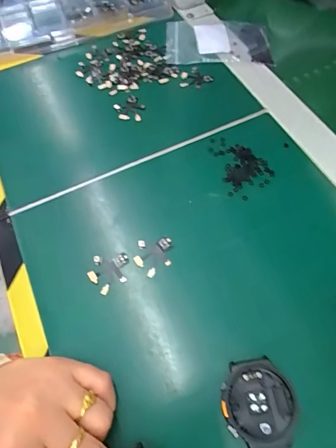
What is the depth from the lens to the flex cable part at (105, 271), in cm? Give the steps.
Edge pixels: (101, 257), (101, 295)
True size across the line of sight ≈ 3.1 cm
Size in the image = 295 - 257 = 38 px
Focal length ≈ 330 px
Distance = focal length × true size / size in the image = 330 × 3.1 / 38 = 26.9 cm
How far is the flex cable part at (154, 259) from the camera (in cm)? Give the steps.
Edge pixels: (167, 236), (148, 277)
True size across the line of sight ≈ 3.8 cm
Size in the image = √((167 - 148)² + (277 - 236)²) = 45 px
Distance = focal length × true size / size in the image = 330 × 3.8 / 45 = 27.9 cm
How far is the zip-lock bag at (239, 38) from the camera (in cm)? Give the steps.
Edge pixels: (165, 42), (268, 43)
True size across the line of sight ≈ 13.0 cm
Size in the image = √((268 - 165)² + (43 - 42)²) = 103 px
Distance = focal length × true size / size in the image = 330 × 13.0 / 103 = 41.7 cm
